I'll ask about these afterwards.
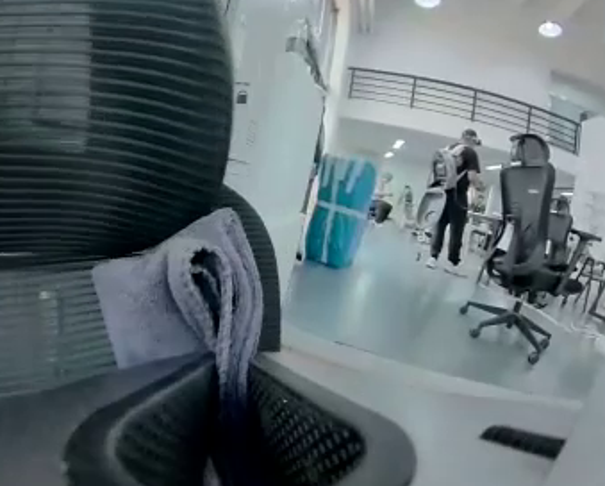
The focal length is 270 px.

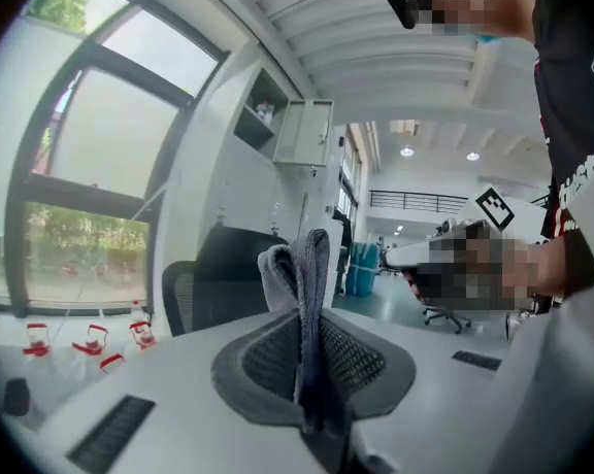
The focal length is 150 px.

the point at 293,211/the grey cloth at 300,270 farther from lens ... point at 293,211
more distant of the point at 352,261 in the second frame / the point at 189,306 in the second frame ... point at 352,261 in the second frame
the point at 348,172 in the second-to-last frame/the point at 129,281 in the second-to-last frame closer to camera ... point at 129,281 in the second-to-last frame
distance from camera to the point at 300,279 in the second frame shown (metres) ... 0.10
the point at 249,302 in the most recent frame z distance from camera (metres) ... 0.52
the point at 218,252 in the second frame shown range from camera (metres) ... 0.46
